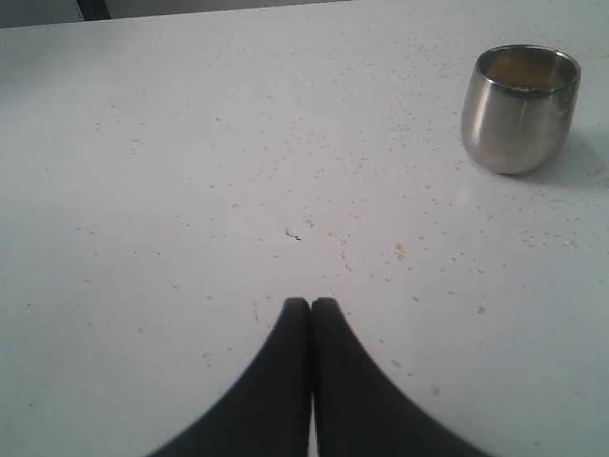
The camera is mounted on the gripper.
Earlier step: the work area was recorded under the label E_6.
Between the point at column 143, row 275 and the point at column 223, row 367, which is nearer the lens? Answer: That's the point at column 223, row 367.
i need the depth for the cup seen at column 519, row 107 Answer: I'd say 310 mm.
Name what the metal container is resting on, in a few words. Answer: A pale, speckled tabletop
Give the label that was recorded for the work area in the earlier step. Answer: The work area was recorded under the label E_6.
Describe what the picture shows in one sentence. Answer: A shiny metal cup stands on a pale, speckled surface, with the dark tips of a gripper visible at the bottom of the view.
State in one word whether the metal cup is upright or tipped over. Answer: Upright
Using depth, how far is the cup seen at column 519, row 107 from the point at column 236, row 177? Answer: Looks like 215 mm.
